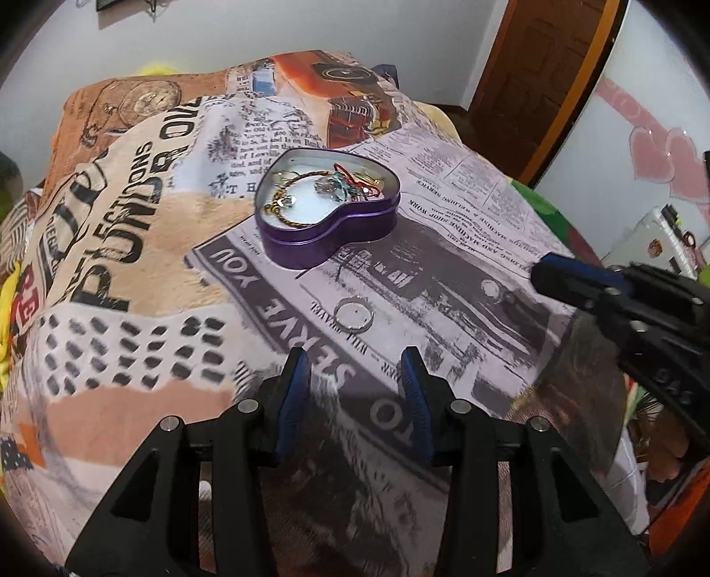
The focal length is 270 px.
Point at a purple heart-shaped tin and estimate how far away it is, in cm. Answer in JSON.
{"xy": [328, 235], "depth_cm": 16.0}
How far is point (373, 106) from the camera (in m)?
0.334
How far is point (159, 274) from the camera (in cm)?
13.5
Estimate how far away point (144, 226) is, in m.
0.143
